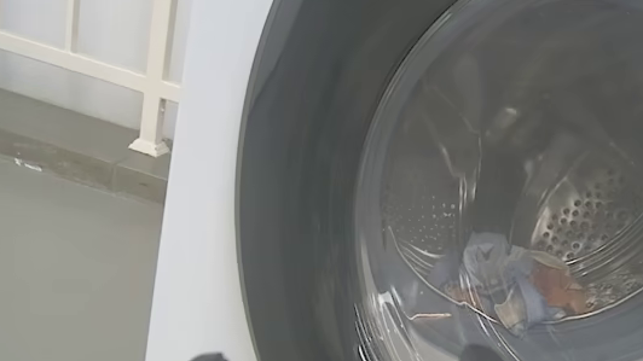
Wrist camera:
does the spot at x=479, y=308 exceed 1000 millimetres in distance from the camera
no
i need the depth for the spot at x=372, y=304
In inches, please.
17.9
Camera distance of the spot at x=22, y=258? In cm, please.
98.5
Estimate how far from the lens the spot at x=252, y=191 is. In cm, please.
42.2
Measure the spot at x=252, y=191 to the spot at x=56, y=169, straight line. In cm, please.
97.9
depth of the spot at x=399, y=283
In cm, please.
47.4
